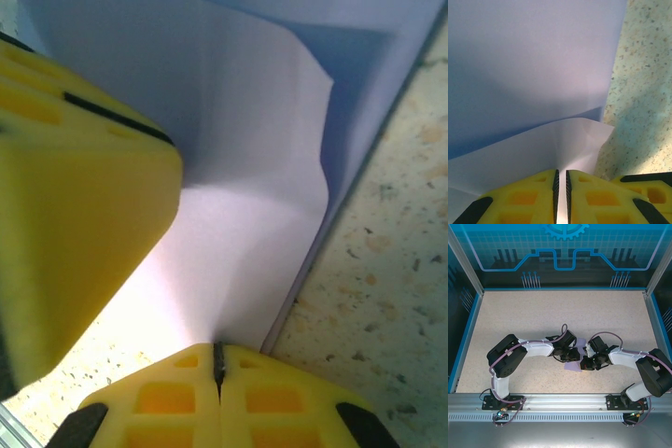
(1) Are my fingertips within 0.1 meters of the paper located at (251, 187)?
Solution: Yes.
